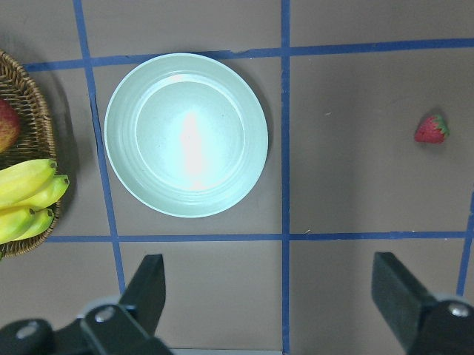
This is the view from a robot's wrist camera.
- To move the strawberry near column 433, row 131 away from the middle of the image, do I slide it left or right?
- right
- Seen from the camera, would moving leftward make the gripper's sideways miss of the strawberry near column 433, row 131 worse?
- yes
